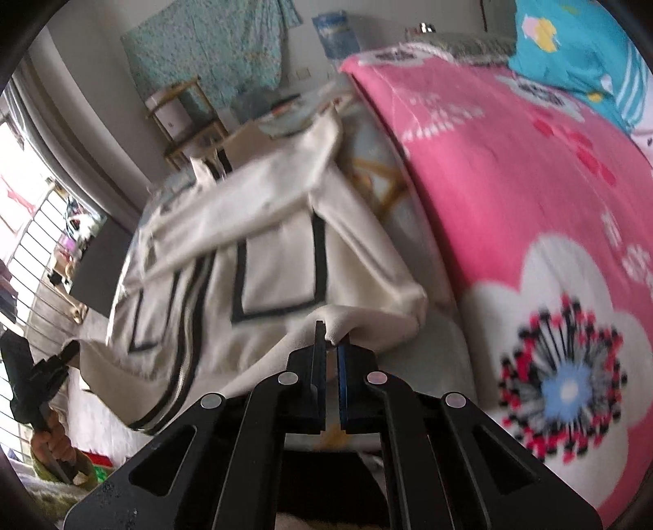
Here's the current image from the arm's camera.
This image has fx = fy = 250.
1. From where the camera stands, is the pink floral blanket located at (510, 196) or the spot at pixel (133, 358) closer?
the pink floral blanket located at (510, 196)
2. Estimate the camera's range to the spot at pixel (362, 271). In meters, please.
0.231m
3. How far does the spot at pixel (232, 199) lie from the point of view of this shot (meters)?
0.379m
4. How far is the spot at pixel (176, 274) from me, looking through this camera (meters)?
0.342m
